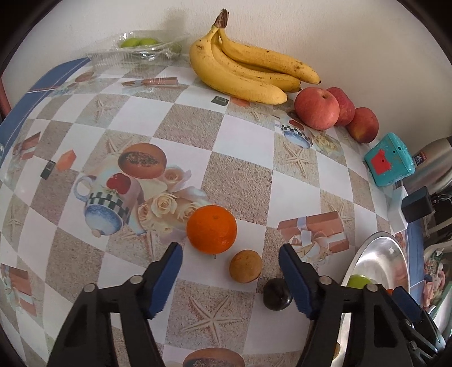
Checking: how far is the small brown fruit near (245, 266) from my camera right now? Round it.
12 centimeters.
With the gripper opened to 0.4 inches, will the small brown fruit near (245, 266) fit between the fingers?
No.
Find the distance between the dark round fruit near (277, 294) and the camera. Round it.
11 centimeters.
